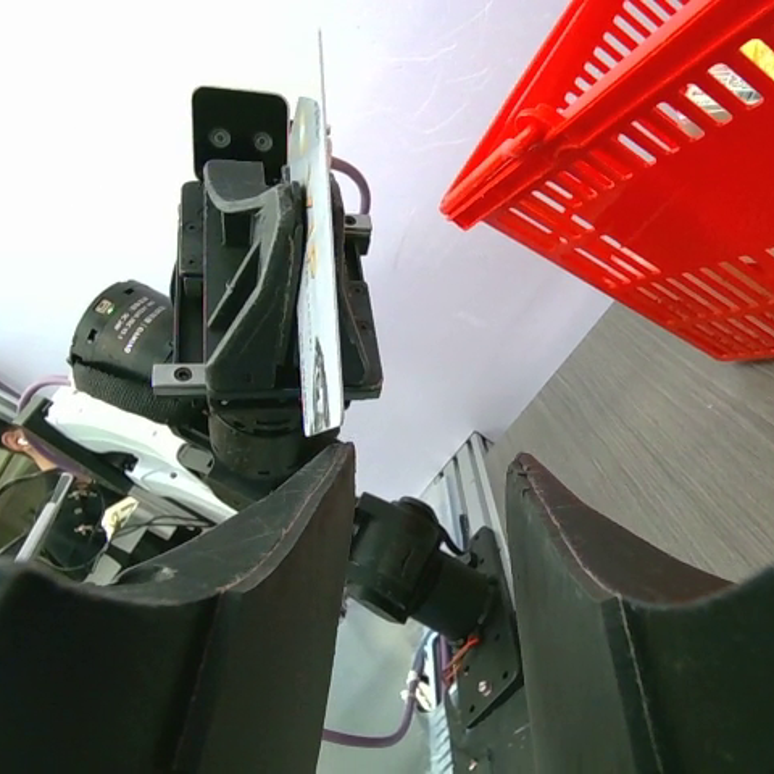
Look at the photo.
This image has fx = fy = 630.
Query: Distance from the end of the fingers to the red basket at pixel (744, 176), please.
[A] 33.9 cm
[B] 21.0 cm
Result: B
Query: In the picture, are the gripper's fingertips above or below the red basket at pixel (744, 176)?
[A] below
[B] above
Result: A
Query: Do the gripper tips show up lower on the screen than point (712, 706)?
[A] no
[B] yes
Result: A
